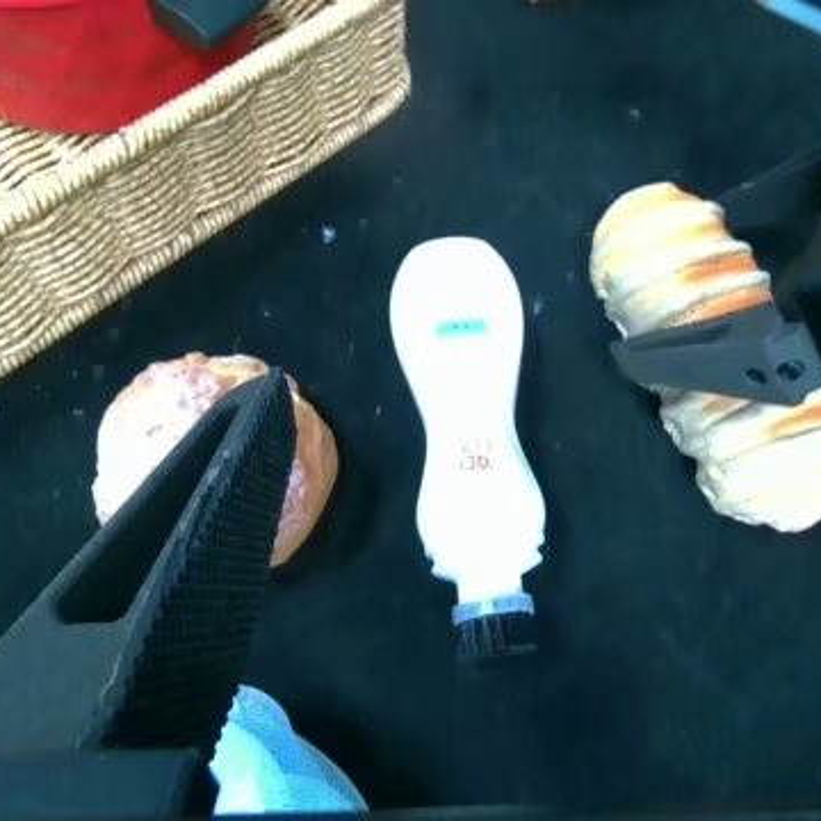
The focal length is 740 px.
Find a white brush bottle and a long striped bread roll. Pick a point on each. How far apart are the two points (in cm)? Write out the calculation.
White brush bottle: at (457, 315), depth ≈ 26.1 cm
Long striped bread roll: at (673, 272), depth ≈ 27.9 cm
Gap across the image ≈ 8.3 cm
Depth gap = 27.9 − 26.1 = 1.8 cm
Total distance = √(gap across the image² + depth gap²) = √(8.3² + 1.8²) = 8.5 cm
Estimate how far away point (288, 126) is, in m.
0.289
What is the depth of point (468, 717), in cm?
24.3
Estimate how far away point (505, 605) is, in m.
0.231
